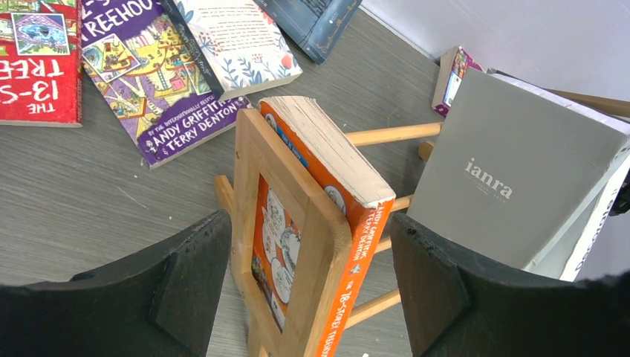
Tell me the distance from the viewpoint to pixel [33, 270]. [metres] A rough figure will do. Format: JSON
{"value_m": 0.28}
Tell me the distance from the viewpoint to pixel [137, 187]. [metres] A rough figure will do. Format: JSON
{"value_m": 0.33}
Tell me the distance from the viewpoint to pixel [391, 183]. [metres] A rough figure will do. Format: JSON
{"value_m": 0.50}
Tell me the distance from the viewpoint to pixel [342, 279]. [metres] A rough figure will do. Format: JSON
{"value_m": 0.18}
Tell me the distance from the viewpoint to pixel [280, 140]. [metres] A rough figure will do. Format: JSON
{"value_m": 0.21}
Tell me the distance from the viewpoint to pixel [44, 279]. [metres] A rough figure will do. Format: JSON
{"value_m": 0.29}
